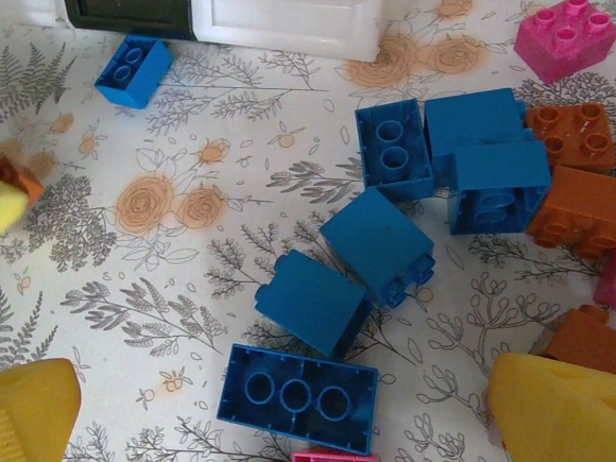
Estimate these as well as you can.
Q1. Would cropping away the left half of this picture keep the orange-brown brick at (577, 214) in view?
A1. yes

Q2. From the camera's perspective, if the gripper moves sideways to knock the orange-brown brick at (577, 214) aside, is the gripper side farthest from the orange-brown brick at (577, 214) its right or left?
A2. left

